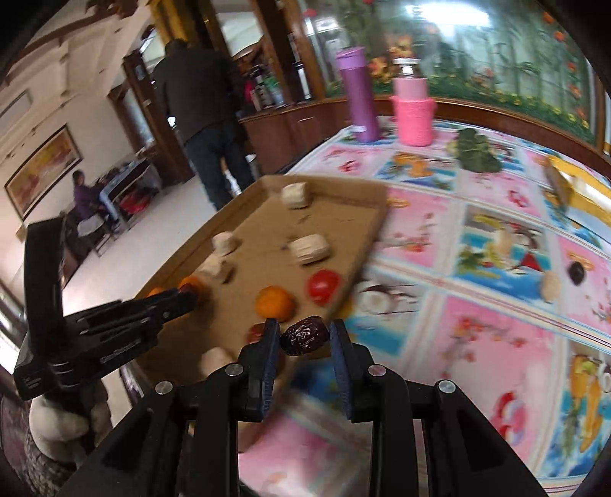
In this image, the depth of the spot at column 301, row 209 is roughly 0.318 m.
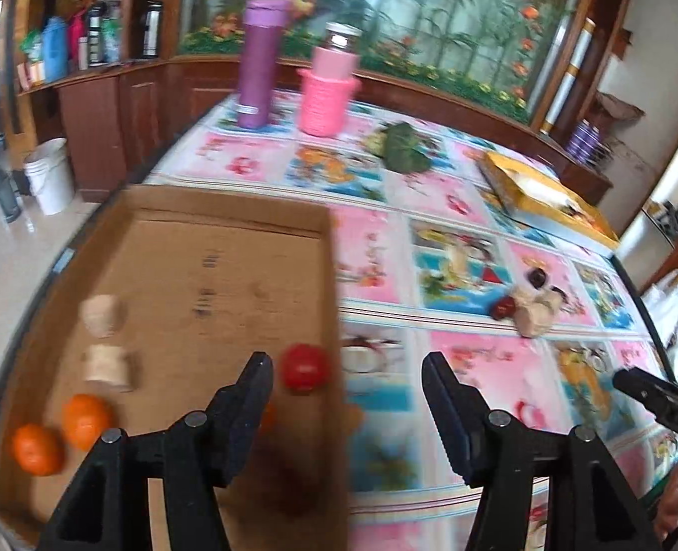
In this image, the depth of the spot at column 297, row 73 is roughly 1.071 m.
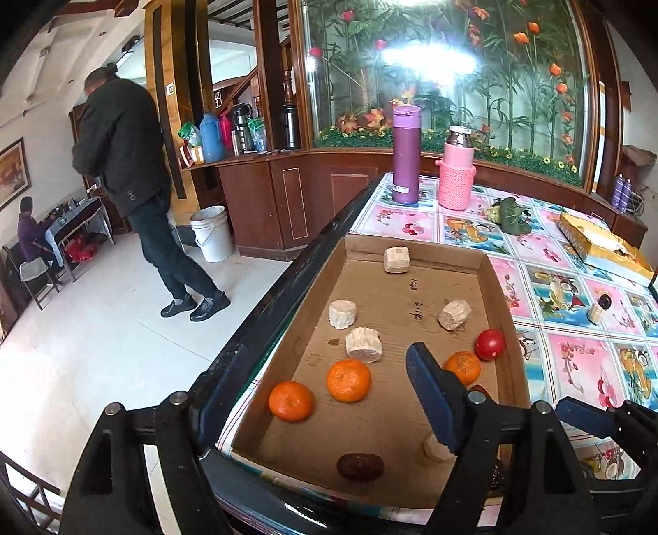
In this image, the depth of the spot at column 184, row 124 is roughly 1.455 m.
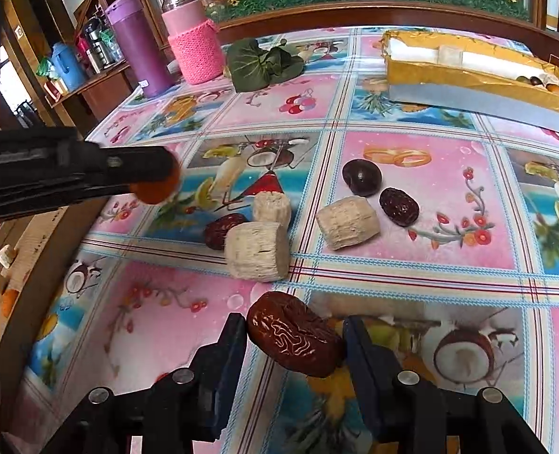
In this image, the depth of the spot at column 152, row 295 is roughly 0.182 m.
